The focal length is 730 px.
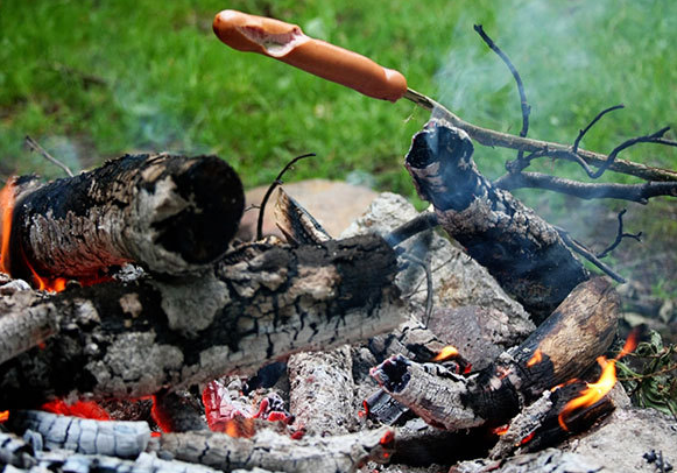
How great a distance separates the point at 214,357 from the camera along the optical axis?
5.74 feet

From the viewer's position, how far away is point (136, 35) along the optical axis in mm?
5895

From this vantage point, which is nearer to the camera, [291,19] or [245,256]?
[245,256]

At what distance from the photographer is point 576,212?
4.06m

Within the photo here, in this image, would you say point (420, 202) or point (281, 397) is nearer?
point (281, 397)

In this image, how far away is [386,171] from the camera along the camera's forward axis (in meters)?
4.67

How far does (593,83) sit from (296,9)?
265 centimetres

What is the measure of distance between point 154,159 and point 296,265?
0.43 meters

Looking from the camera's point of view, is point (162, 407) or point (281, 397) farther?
point (281, 397)

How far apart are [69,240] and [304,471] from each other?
3.24 ft

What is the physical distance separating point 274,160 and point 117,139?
1133mm

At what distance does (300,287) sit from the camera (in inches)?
70.2

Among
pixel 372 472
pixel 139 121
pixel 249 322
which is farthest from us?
pixel 139 121

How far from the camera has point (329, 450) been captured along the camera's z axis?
5.79 ft

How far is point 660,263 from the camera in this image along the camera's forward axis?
3673 millimetres

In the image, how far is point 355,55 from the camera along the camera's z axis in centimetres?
185

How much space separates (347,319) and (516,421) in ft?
2.28

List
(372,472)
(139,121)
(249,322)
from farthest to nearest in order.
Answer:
(139,121), (372,472), (249,322)

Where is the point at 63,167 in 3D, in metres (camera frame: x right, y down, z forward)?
(-1.08, -0.27, 2.85)

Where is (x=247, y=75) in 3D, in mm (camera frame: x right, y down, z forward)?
(-688, -1222, 5493)

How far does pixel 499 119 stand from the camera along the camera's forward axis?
15.8 ft

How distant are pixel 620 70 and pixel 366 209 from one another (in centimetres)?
254

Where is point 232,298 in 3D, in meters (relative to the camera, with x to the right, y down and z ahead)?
(-0.26, 0.15, 1.75)
